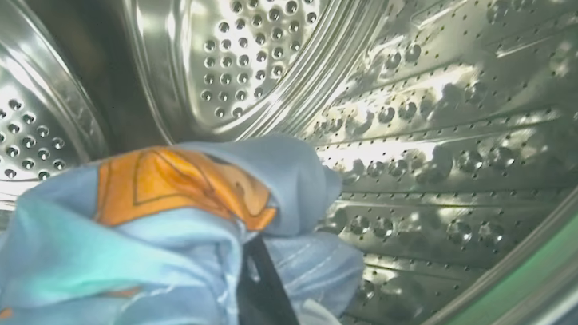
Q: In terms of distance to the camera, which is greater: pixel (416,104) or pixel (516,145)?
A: Pixel (416,104).
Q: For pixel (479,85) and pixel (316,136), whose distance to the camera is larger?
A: Pixel (316,136).
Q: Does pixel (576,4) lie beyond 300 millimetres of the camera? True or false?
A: False.
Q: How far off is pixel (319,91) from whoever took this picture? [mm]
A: 339 millimetres.
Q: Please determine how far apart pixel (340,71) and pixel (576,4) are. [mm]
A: 158 millimetres.
